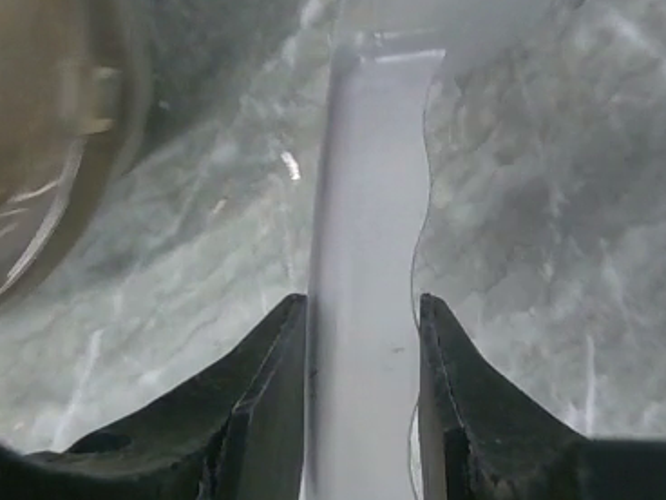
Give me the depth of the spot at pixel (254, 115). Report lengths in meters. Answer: 0.206
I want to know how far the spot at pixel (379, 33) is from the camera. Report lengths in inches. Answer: 7.7
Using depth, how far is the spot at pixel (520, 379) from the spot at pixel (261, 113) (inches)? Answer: 4.3
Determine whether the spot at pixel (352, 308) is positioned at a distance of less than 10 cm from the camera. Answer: no
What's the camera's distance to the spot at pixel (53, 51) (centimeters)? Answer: 13.4
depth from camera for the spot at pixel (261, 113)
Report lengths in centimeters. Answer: 20.6
